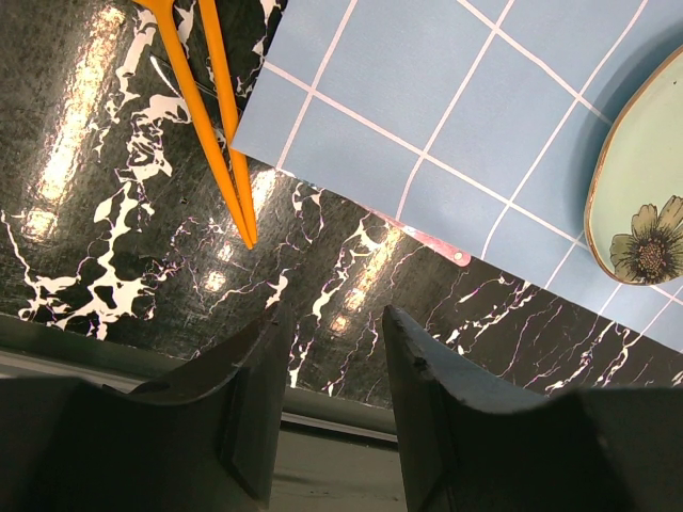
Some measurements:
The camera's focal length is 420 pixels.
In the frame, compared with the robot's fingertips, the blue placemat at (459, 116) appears higher.
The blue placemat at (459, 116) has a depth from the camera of 10in.
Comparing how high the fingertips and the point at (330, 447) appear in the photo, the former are higher.
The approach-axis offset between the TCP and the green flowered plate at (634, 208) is 6in.
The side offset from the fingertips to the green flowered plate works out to 9in right.
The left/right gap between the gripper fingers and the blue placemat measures 3in right.
